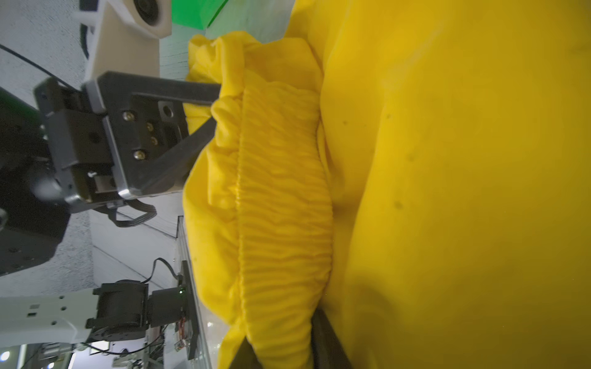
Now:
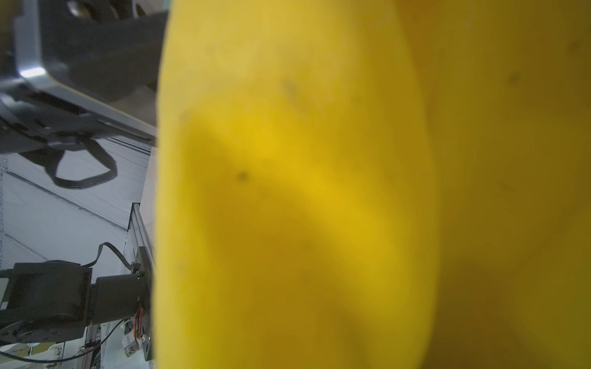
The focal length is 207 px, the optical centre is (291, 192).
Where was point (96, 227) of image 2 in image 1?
[153, 237]
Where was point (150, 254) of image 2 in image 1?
[190, 269]
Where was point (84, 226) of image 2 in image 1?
[144, 234]
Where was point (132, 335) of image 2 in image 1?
[179, 334]
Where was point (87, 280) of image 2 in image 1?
[146, 294]
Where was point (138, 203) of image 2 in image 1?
[182, 216]
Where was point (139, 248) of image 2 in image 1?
[183, 262]
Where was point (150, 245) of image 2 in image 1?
[190, 260]
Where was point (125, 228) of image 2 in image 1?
[173, 236]
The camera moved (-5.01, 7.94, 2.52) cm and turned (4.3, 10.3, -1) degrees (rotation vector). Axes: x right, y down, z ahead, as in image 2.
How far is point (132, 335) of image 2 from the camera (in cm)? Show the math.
In image 1: (179, 334)
Lens distortion: small, but non-square pixels can throw off triangulation
Estimated depth: about 32.0 cm
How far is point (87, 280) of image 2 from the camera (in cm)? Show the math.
In image 1: (146, 294)
Lens distortion: small, but non-square pixels can throw off triangulation
Estimated depth: about 29.1 cm
